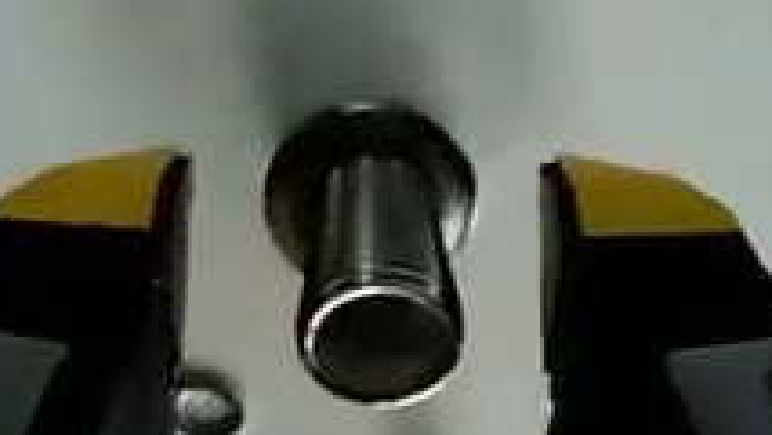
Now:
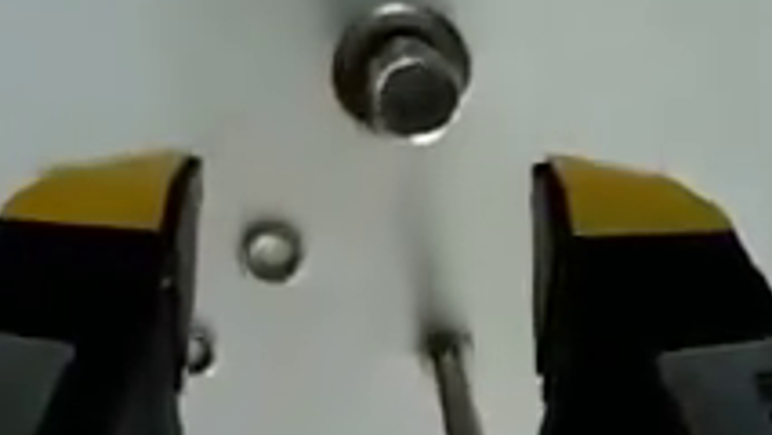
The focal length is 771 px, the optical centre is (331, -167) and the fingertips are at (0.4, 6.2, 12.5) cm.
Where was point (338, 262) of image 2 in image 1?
[289, 422]
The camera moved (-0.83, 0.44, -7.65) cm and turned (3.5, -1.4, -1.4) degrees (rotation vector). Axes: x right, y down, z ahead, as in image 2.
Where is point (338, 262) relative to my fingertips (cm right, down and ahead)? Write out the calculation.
In image 1: (289, 422)
Lens distortion: too large to triangulate
Depth: about 20.2 cm
Right of the camera: about 0.2 cm
Down from the camera: about 12.7 cm
From the fingertips = (right, down, depth) - fingertips = (0.2, 12.7, 20.2) - (0.4, 6.2, 12.5) = (-0.2, 6.5, 7.7) cm
Between the fingers? no
